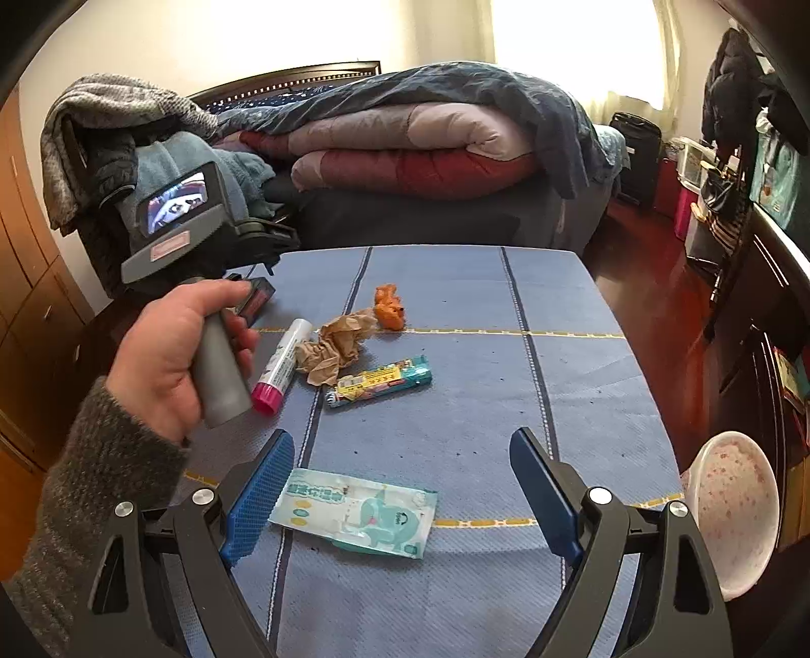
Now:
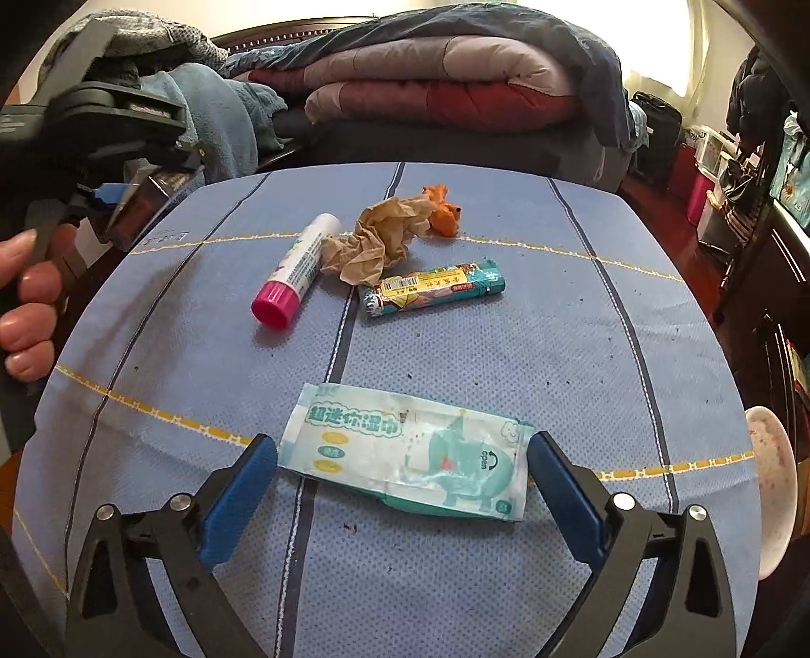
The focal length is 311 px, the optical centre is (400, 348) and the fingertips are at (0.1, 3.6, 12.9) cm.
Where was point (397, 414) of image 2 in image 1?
[341, 489]
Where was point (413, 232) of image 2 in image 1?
[363, 336]
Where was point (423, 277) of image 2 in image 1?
[368, 376]
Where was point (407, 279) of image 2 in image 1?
[357, 378]
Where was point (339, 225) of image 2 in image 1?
[310, 327]
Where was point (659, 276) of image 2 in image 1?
[595, 338]
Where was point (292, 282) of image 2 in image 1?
[276, 383]
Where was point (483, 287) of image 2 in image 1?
[413, 380]
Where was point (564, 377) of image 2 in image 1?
[472, 449]
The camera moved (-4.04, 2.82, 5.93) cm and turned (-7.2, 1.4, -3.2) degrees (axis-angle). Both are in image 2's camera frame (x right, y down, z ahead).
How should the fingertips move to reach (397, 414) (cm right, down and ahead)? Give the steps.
Match in image 1: (341, 489)
Lens distortion: too large to triangulate
Estimated depth: about 11.2 cm
Right of the camera = (x - centre x) * depth / focal length = (397 - 400) * 11.2 / 311 = -0.1 cm
Down from the camera = (y - centre y) * depth / focal length = (414 - 348) * 11.2 / 311 = 2.4 cm
Offset = (right, down, depth) - fingertips = (-0.1, 2.4, 11.2) - (0.1, 3.6, 12.9) = (-0.2, -1.2, -1.7) cm
Between the fingers? maybe
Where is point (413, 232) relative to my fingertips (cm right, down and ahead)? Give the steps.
Match in image 1: (363, 336)
Lens distortion: too large to triangulate
Estimated depth: about 17.1 cm
Right of the camera: about 0.8 cm
Down from the camera: about -6.7 cm
Offset = (right, down, depth) - fingertips = (0.8, -6.7, 17.1) - (0.1, 3.6, 12.9) = (0.7, -10.3, 4.2) cm
Between the fingers? no
